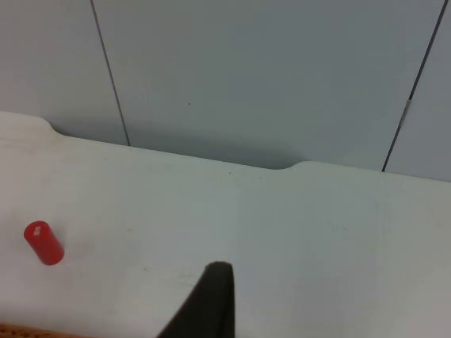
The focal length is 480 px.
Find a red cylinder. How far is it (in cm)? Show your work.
Pixel: (43, 242)
Opposite edges: (34, 250), (54, 236)
Size in the image = √((54 − 34)² + (250 − 236)²) = 24 px
Real size ≈ 2.9 cm
Distance = focal length × real size ÷ size in the image = 480 × 2.9 ÷ 24 = 58.0 cm
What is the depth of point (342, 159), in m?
0.734
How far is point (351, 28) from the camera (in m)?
0.554
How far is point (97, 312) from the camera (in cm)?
58.0
